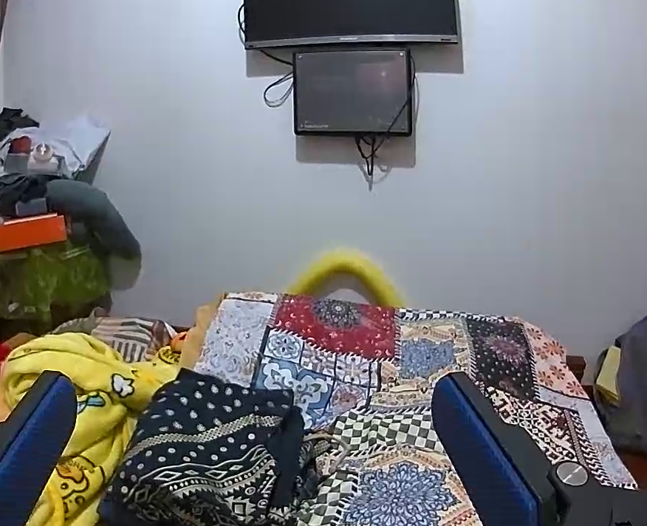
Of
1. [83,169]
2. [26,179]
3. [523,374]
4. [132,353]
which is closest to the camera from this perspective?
[523,374]

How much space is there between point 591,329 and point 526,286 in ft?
1.12

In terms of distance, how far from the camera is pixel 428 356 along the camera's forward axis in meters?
0.80

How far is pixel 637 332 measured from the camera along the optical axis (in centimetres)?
132.6

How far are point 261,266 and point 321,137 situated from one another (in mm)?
536

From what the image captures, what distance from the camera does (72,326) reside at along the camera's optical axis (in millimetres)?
1160

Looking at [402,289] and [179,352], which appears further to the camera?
[402,289]

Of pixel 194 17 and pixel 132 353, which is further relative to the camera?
pixel 194 17

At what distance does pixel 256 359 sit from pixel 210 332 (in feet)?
0.33

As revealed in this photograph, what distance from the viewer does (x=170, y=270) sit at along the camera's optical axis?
1806mm

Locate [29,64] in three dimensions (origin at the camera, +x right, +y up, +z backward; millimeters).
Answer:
(-1391, 976, -1710)

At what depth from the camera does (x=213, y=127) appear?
1619mm

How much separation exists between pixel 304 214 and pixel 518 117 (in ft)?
2.76

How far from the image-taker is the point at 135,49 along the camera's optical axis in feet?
5.24

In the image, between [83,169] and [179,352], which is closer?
[179,352]

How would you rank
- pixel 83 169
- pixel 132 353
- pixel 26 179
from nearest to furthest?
1. pixel 132 353
2. pixel 26 179
3. pixel 83 169

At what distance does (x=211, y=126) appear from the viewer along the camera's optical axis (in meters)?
1.62

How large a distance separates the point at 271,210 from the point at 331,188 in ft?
0.78

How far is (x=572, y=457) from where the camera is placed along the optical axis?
1.898 feet

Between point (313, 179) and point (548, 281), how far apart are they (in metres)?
0.93

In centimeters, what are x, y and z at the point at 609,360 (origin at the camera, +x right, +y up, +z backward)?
(105.1, -34.9, -138.5)

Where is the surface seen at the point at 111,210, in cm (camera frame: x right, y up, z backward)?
(-82.1, 20.4, -163.0)

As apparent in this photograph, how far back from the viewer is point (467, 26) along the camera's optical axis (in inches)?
52.79
